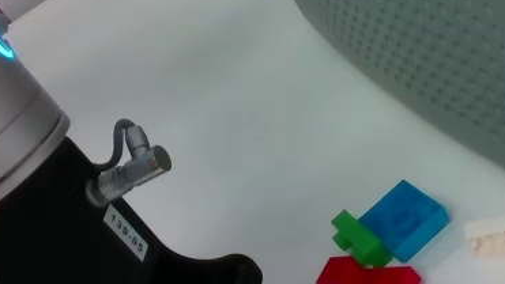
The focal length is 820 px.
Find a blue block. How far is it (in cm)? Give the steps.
Position in the image: (406, 218)
Endpoints: (383, 241), (428, 197)
Size in the image = √((428 − 383)² + (241 − 197)²) = 63 px
Actual size ≈ 2.9 cm
Depth = focal length × actual size ÷ size in the image = 820 × 2.9 ÷ 63 = 37.7 cm
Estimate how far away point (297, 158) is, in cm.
46.2
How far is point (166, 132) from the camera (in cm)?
53.5
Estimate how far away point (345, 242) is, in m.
0.388
